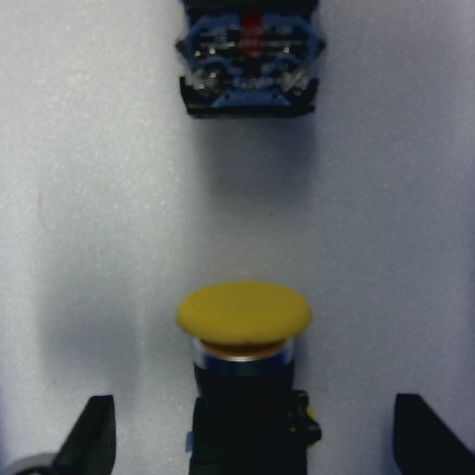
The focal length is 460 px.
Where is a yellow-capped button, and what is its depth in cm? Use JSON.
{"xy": [233, 314], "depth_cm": 13.1}
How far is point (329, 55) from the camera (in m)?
0.14
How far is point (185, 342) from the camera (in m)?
0.15
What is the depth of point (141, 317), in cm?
15.4
